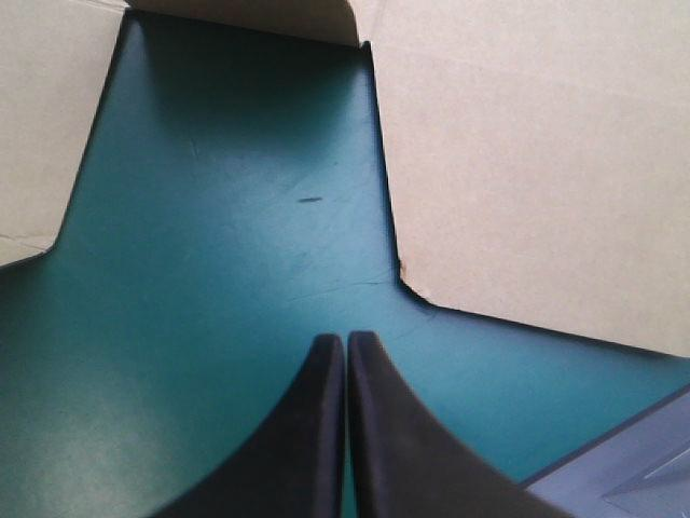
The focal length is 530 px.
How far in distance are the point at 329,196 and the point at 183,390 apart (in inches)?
3.58

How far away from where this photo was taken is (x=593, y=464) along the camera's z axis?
197mm

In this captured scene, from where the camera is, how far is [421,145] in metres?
0.219

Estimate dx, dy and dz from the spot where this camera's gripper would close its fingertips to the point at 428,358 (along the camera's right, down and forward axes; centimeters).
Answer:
(3.2, 1.6, 8.2)

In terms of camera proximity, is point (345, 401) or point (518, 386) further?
point (518, 386)

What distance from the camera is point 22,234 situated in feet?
0.673

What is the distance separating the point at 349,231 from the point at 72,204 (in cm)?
10.8

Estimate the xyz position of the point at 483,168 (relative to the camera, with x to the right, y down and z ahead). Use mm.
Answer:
(58, -26, 217)

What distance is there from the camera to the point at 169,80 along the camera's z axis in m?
0.221

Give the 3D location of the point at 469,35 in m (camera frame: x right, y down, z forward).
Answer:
(0.055, -0.085, 0.230)

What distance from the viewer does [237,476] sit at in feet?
0.219

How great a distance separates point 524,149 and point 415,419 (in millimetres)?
165

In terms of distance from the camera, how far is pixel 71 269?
0.204 metres

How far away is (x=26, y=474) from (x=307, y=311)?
4.45 inches

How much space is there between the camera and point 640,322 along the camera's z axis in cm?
20.7

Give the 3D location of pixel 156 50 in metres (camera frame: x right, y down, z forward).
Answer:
(-0.076, -0.076, 0.223)

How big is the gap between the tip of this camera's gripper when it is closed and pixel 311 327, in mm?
83

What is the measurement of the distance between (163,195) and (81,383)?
0.246 feet

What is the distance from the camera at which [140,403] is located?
19.5cm

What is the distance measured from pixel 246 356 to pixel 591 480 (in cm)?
13.6

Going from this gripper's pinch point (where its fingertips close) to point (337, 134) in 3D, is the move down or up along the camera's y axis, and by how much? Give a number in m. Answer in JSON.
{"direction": "up", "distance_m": 0.072}

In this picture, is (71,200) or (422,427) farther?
(71,200)

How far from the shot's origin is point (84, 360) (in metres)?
0.197

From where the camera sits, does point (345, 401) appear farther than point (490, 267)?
No

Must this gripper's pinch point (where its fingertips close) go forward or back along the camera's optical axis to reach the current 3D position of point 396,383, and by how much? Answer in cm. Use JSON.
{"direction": "back", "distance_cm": 2.7}
